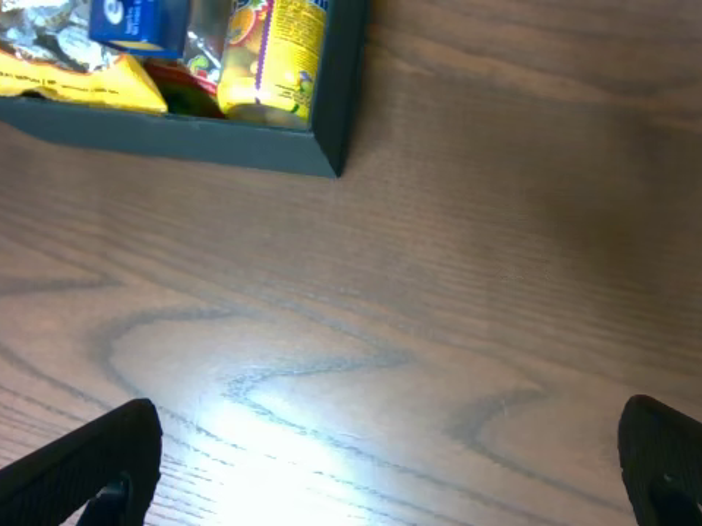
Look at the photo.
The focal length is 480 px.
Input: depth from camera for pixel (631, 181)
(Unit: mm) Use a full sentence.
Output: The estimated depth of pixel (631, 181) from the camera is 280 millimetres.
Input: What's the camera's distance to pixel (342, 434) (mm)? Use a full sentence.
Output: The photo places pixel (342, 434) at a depth of 285 millimetres.
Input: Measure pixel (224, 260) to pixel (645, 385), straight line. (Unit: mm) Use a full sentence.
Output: The direct distance between pixel (224, 260) and pixel (645, 385) works out to 266 millimetres.
